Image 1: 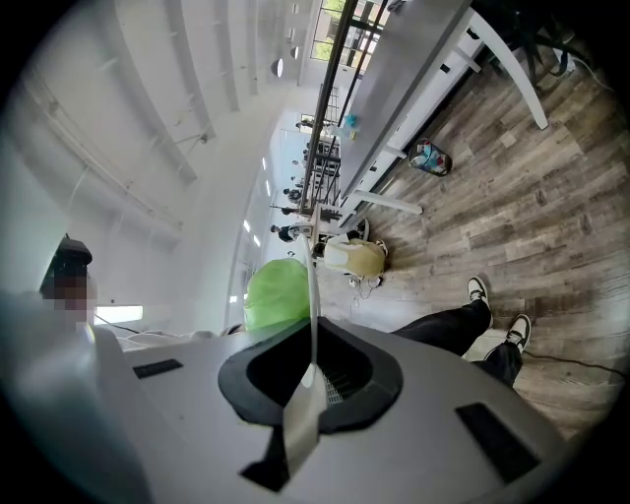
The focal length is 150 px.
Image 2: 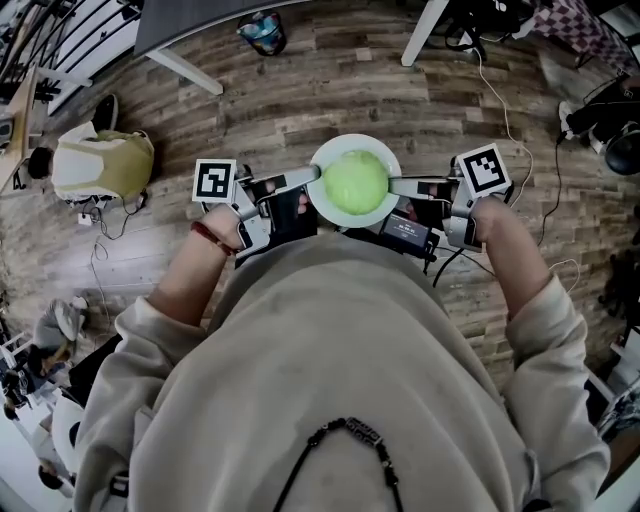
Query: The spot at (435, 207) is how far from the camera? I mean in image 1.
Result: 0.91 metres
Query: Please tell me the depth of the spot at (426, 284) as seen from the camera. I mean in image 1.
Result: 0.93 metres
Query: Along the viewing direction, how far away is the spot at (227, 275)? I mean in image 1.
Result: 2.83 metres
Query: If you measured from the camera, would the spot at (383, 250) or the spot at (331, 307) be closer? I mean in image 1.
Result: The spot at (383, 250)
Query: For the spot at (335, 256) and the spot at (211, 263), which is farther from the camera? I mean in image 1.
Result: The spot at (211, 263)
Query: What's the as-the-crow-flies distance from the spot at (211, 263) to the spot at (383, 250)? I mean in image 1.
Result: 3.11 metres
